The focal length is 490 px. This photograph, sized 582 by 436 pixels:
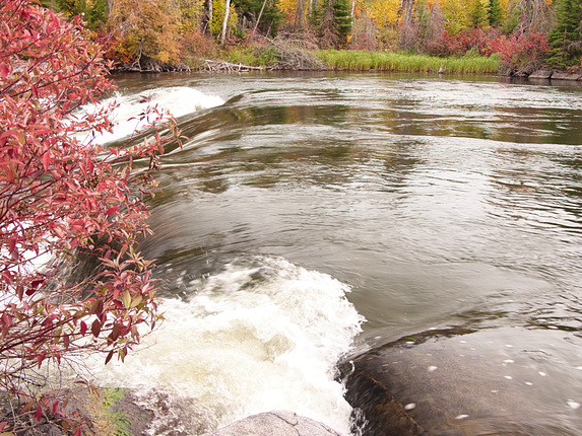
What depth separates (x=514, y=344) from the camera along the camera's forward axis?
3375 millimetres

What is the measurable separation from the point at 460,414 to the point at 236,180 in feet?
17.2

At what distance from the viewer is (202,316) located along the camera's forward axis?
3879 millimetres

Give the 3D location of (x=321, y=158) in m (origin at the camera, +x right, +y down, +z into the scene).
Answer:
(0.54, -1.05, 8.64)

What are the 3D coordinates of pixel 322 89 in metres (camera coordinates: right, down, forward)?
(1.27, -5.16, 19.67)

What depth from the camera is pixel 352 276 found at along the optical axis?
4.53 meters

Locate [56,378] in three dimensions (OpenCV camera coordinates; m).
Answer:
(-1.37, 0.94, 2.89)

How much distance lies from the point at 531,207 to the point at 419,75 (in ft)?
84.6

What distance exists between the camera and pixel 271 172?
7.74 meters

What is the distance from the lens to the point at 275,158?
8629 mm

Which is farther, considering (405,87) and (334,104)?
(405,87)

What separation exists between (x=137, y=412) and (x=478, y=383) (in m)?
1.99

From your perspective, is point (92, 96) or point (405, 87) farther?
point (405, 87)

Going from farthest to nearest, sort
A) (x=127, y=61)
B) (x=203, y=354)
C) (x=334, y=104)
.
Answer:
(x=127, y=61), (x=334, y=104), (x=203, y=354)

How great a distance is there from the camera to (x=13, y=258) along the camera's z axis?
1.77 metres

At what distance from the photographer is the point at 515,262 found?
475 centimetres

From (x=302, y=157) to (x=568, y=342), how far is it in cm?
589

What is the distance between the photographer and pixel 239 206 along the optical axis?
246 inches

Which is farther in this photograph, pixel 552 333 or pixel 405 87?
pixel 405 87

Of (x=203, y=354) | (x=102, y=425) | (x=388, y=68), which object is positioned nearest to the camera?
(x=102, y=425)

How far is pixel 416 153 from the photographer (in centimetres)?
905

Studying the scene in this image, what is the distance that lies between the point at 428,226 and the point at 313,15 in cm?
3969

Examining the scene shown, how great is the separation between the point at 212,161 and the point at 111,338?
700 centimetres
